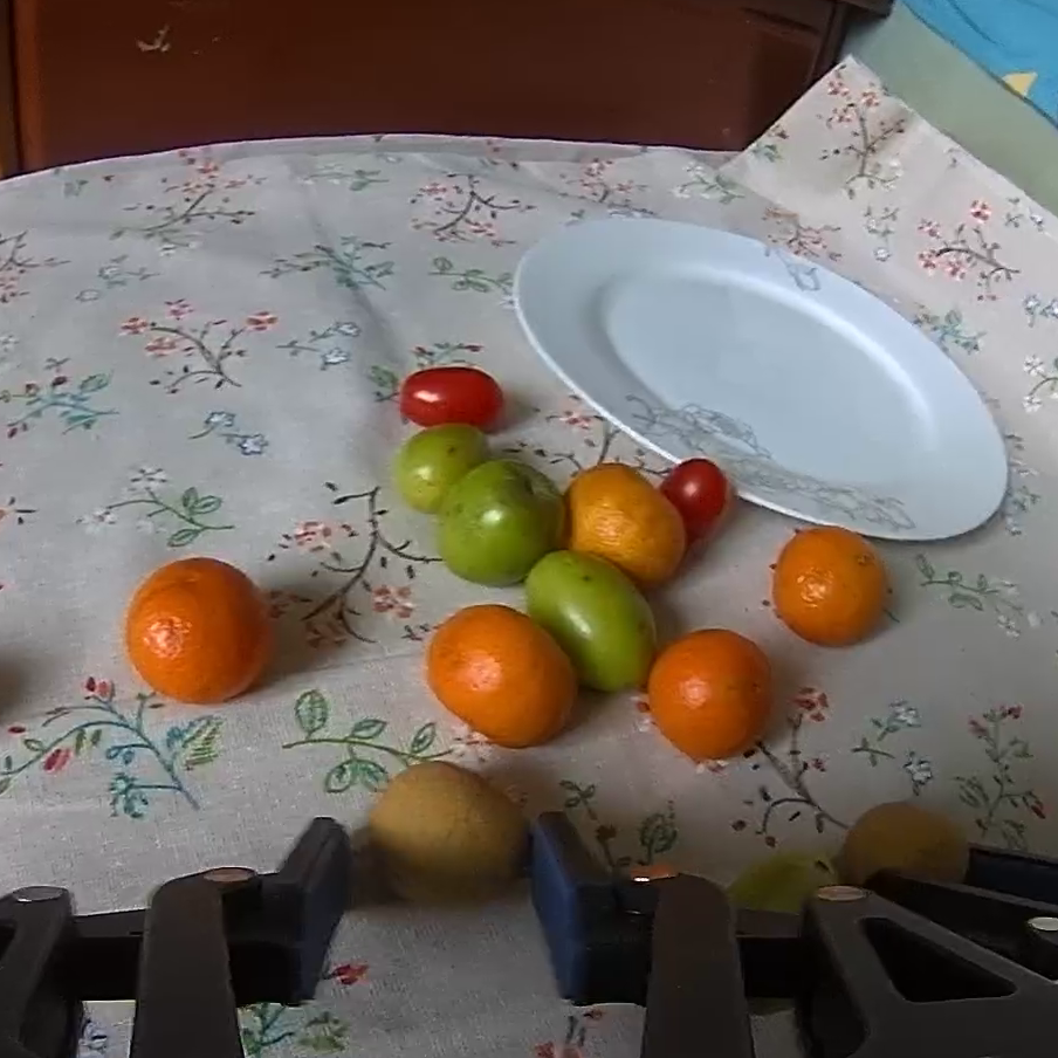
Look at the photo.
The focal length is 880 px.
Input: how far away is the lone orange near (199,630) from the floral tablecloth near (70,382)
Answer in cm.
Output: about 13.6 cm
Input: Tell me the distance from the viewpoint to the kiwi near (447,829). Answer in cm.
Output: about 15.6 cm
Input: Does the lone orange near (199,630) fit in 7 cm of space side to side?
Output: yep
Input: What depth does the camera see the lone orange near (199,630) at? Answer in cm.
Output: about 17.6 cm
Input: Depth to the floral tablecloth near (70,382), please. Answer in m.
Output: about 0.259 m
